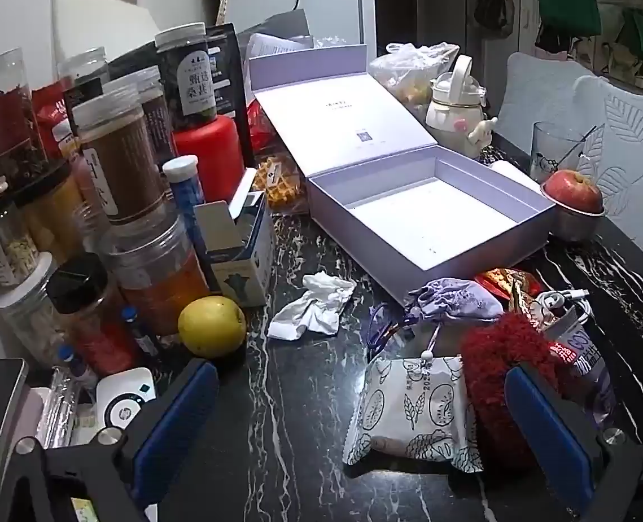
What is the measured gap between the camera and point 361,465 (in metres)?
0.206

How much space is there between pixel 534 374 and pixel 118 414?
282mm

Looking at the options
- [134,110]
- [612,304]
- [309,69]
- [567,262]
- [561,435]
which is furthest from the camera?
[309,69]

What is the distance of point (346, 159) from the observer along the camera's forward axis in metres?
0.449

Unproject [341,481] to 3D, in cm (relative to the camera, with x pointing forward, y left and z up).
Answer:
(19.8, -1.0, -14.7)

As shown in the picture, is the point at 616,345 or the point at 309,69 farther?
the point at 309,69

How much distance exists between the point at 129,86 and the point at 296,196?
277mm

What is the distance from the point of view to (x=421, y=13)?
9.897ft

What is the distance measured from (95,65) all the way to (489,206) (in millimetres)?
522

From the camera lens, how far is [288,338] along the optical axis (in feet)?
0.968

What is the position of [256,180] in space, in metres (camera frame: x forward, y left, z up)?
(0.488, 0.095, 0.115)

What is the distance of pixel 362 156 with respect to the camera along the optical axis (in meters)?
0.457

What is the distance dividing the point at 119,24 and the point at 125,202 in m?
0.461

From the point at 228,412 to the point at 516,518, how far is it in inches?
8.84

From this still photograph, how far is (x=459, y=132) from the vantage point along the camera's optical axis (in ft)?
1.565

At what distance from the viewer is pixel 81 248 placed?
0.290 metres

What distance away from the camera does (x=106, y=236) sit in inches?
10.11

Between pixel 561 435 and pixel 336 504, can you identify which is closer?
pixel 561 435

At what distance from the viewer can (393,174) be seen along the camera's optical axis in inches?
18.91

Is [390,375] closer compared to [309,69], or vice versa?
[390,375]

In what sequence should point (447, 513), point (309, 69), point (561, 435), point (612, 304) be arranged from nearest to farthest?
point (561, 435) < point (447, 513) < point (612, 304) < point (309, 69)

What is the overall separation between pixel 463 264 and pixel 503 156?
435 mm

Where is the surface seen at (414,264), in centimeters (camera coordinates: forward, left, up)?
(27.8, -7.6, -0.3)
